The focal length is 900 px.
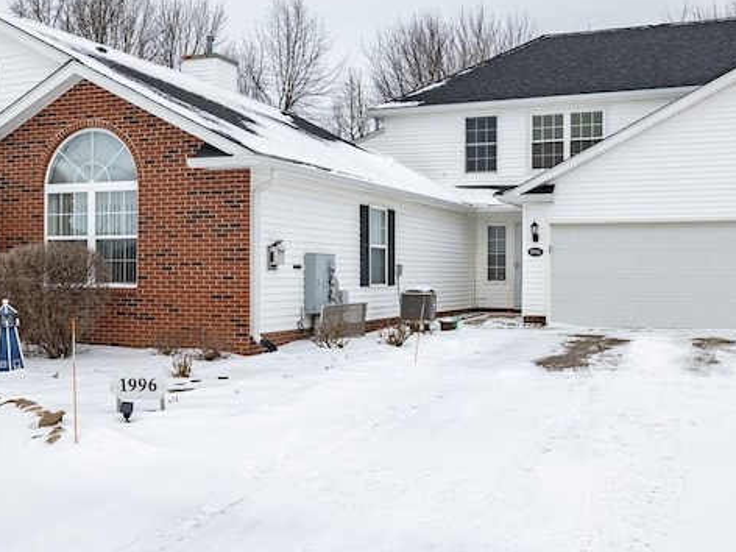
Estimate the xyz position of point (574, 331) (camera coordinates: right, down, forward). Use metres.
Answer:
(3.79, 1.01, 16.62)

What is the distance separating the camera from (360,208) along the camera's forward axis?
1653 cm

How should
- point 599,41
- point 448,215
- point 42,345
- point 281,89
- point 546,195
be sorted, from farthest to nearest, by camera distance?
point 281,89, point 599,41, point 448,215, point 546,195, point 42,345

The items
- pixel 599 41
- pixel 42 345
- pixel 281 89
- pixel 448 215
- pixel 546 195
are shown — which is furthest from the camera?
pixel 281 89

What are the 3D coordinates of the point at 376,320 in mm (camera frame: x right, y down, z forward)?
(163, 849, 17284)

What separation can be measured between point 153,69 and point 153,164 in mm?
4590

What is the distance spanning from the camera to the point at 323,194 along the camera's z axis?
49.3ft

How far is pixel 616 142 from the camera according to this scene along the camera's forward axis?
1702 cm

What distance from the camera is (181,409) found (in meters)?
8.58

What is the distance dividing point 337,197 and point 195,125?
11.7 feet

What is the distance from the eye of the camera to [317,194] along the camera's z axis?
14800 millimetres

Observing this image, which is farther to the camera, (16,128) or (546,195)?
(546,195)

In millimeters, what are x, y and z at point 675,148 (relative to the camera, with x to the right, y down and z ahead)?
(5678, -2345, 16688)

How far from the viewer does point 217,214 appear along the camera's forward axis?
1281 cm

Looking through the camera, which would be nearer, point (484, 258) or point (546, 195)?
point (546, 195)

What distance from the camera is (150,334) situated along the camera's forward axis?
43.3 feet

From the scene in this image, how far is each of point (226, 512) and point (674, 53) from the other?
68.6ft

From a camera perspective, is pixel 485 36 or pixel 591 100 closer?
pixel 591 100

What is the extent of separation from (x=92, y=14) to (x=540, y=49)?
65.2 feet

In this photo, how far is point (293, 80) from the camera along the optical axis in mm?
38621

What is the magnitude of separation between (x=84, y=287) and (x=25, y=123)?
11.6 feet

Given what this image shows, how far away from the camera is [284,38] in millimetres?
38900

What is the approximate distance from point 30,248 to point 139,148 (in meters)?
2.29
